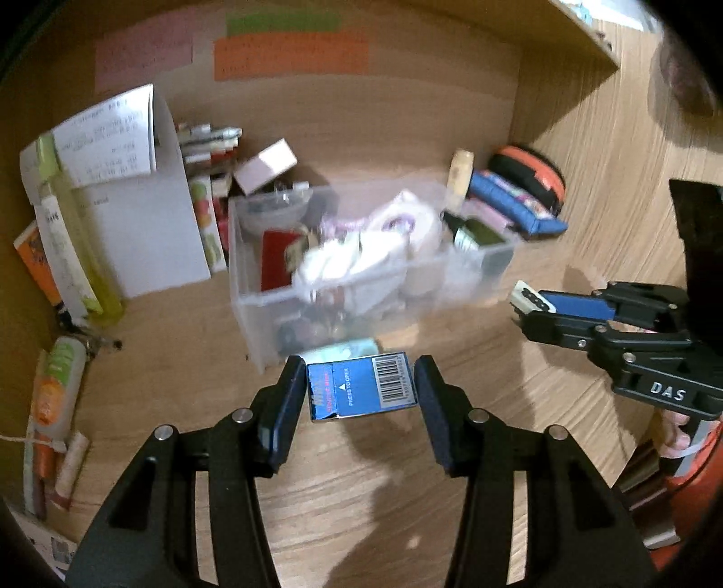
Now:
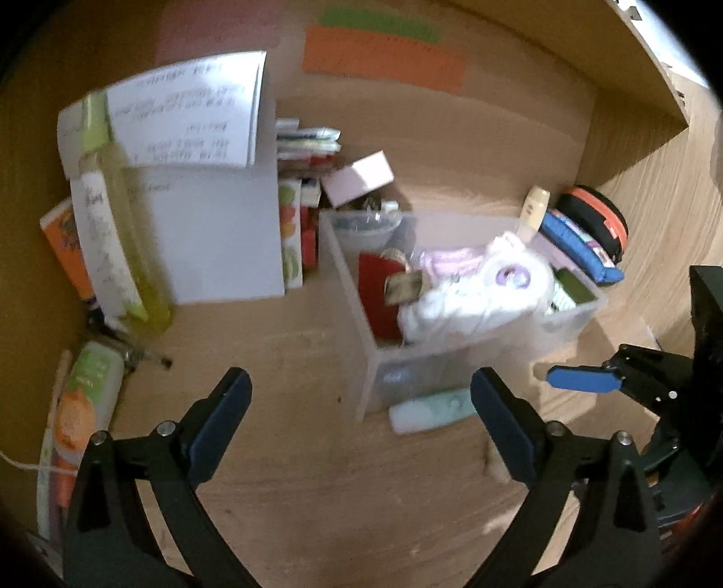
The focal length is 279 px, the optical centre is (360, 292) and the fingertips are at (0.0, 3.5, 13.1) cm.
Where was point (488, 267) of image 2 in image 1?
[377, 221]
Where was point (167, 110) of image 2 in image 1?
[96, 139]
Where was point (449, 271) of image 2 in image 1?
[344, 232]
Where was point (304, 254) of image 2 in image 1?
[223, 240]
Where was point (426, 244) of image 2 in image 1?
[340, 215]
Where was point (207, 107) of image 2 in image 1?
[120, 133]
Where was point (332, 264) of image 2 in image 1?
[233, 241]
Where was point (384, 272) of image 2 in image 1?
[285, 243]
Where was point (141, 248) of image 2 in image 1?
[93, 254]
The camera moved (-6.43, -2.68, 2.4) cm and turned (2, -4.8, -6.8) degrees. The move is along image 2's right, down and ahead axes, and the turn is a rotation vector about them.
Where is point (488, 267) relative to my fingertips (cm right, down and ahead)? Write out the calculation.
In image 1: (377, 221)
Lens distortion: too large to triangulate
Depth by eye ≈ 20.7 cm
Right of the camera ≈ 10.3 cm
Down from the camera ≈ -2.0 cm
Offset = (right, down, depth) - fingertips = (10.3, -2.0, 20.7) - (0.0, 3.5, 13.1) = (10.3, -5.5, 7.6) cm
Is that point where the fingertips would close? no
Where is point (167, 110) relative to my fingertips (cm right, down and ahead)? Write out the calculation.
In image 1: (96, 139)
Lens distortion: too large to triangulate
Depth by eye ≈ 11.2 cm
Right of the camera ≈ -11.9 cm
Down from the camera ≈ -11.2 cm
Offset = (right, down, depth) - fingertips = (-11.9, -11.2, 11.2) - (0.0, 3.5, 13.1) = (-11.9, -14.7, -1.9) cm
Is that point where the fingertips would close? no
